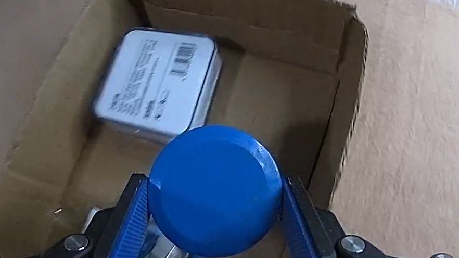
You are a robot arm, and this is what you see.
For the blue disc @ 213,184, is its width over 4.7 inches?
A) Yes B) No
B)
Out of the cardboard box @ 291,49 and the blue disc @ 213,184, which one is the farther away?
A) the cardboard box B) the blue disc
A)
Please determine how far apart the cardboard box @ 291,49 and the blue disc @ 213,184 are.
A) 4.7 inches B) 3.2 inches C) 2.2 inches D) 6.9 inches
A)
